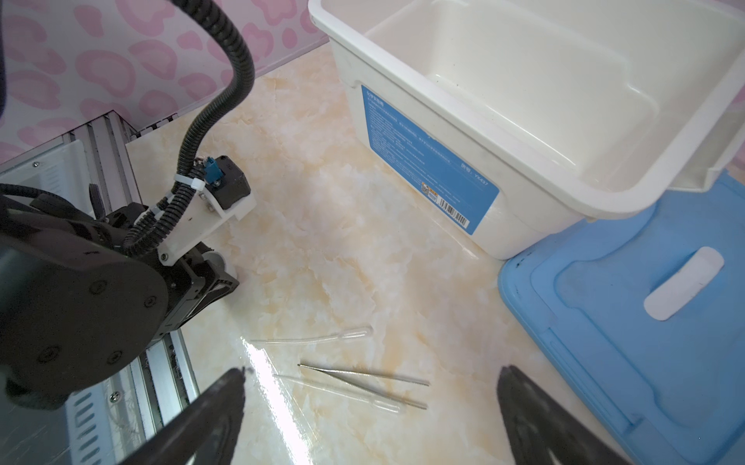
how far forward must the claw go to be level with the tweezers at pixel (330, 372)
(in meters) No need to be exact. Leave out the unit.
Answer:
0.13
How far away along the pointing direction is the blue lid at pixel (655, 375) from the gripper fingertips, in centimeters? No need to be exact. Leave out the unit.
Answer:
10
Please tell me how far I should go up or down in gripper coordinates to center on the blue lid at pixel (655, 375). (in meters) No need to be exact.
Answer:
down 0.14
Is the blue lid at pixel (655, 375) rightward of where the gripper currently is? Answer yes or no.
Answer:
Yes
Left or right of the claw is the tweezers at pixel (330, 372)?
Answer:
left
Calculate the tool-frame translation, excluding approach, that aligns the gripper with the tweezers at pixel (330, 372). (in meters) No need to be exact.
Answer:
left 0.04, down 0.17
